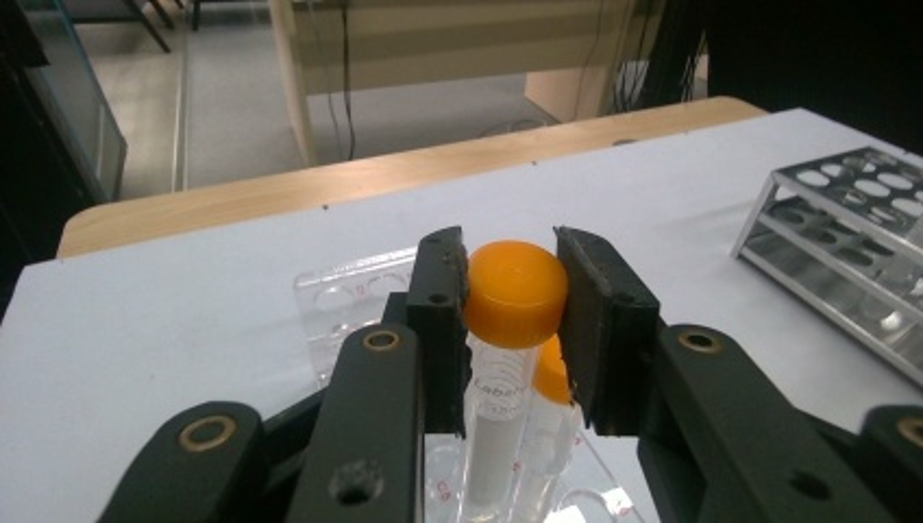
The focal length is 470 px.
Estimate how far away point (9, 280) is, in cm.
112.1
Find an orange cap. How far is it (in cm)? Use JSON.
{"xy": [517, 277], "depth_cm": 9.4}
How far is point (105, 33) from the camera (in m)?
3.085
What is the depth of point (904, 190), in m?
0.294
